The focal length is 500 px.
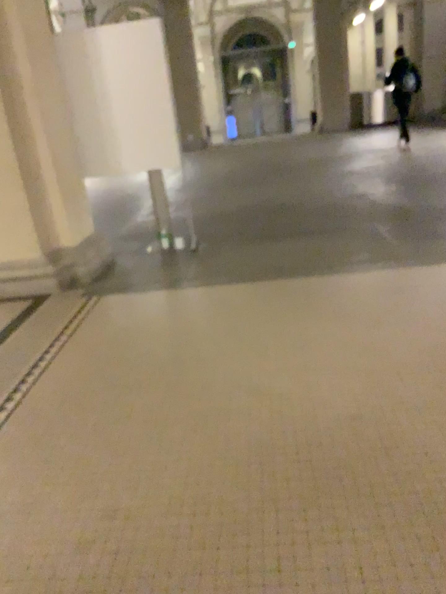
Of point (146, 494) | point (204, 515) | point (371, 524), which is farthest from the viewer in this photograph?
point (146, 494)

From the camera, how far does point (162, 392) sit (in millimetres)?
2285

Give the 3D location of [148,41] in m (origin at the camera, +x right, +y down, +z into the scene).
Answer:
(-0.61, -2.09, 4.19)

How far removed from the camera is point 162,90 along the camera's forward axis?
4348 mm

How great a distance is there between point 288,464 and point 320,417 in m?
0.29

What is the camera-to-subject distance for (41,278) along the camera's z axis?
3.94 metres

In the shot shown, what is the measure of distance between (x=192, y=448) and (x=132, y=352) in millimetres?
910

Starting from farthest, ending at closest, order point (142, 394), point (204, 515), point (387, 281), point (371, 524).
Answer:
point (387, 281) > point (142, 394) > point (204, 515) > point (371, 524)

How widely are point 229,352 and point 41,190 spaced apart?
224 centimetres

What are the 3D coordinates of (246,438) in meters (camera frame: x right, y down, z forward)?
(0.09, 0.57, 1.91)

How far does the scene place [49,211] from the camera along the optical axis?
395 cm

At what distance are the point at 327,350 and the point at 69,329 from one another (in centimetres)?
158

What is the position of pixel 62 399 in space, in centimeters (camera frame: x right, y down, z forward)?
(-74, 51, 233)

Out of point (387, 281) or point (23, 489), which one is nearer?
point (23, 489)

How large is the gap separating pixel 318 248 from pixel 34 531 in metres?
3.07

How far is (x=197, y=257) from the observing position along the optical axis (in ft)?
13.9

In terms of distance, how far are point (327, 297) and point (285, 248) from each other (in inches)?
47.1

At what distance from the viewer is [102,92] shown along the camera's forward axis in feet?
14.3

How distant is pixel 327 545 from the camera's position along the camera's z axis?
142cm

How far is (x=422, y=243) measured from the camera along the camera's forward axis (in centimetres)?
394

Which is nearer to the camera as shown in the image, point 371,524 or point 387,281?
point 371,524

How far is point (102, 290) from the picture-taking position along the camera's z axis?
3.76m

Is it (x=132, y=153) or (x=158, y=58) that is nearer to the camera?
(x=158, y=58)
